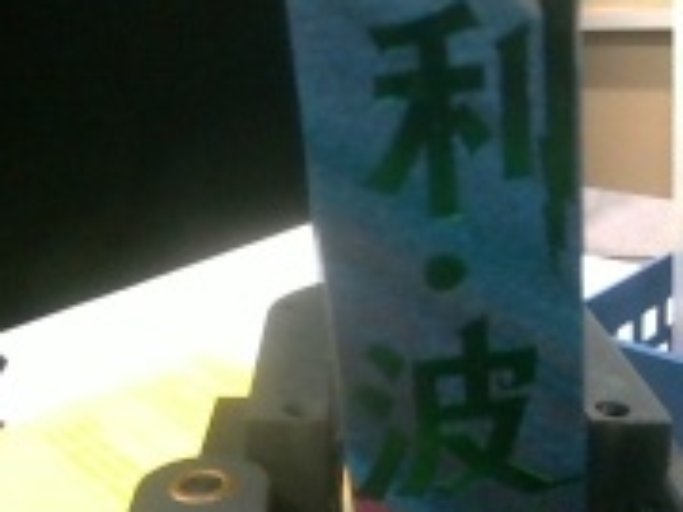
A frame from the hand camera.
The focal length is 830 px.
[INFO] range to the spot at (55, 116): 1.32 meters
[INFO] camera depth of the spot at (627, 135): 1.80 meters
[INFO] the spot at (398, 502) or the spot at (284, 254) farther away: the spot at (284, 254)
[INFO] more distant of the spot at (536, 299) / the spot at (158, 192): the spot at (158, 192)
[INFO] the spot at (173, 17) distance to camera: 1.42 meters
[INFO] point-to-point distance the spot at (173, 17)–the spot at (398, 502): 1.44 meters
